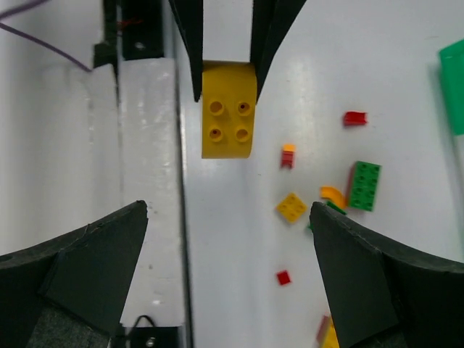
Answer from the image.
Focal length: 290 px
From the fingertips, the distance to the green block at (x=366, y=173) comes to 29 cm.
